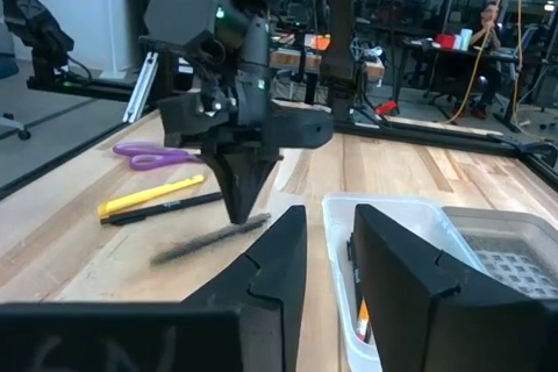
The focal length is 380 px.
[request] Measured only along the gripper's pointing direction, how far away from the fingertips is the yellow highlighter, in cm? Tell me briefly.
[reply] 26.7 centimeters more.
[request] Tell me the sideways offset of the yellow highlighter relative to the end effector. In cm, please. Tell me briefly.
[reply] That's 21.4 centimeters to the left.
